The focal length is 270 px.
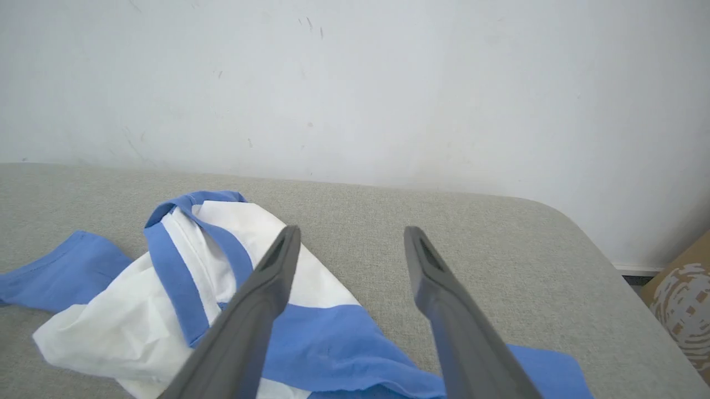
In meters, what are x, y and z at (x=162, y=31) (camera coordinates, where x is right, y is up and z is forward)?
(-0.307, 0.270, 0.427)

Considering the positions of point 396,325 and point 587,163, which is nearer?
point 396,325

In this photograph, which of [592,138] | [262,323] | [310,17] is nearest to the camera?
[262,323]

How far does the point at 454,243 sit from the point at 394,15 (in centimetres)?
33.4

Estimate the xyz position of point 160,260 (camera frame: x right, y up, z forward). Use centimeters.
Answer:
(-13.9, -4.4, 19.5)

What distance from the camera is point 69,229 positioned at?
0.304m

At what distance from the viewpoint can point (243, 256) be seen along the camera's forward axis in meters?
0.212

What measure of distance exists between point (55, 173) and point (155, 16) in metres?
0.300

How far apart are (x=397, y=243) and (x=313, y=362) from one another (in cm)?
17.0

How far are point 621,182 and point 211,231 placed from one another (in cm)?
74.2

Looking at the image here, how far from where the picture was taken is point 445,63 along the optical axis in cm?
43.0

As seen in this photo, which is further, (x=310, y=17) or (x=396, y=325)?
(x=310, y=17)

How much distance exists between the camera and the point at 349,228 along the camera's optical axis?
1.112ft

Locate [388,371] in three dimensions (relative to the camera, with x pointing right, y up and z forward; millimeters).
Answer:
(23, -115, 181)

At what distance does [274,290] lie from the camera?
0.260 feet

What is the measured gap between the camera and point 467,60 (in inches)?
16.69

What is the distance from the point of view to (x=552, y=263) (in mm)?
325

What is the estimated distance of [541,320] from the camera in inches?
10.21

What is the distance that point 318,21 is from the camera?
405mm

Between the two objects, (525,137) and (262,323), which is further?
(525,137)

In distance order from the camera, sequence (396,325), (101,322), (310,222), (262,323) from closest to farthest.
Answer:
(262,323) < (101,322) < (396,325) < (310,222)

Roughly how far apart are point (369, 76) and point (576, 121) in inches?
14.67

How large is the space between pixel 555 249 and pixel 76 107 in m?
0.868
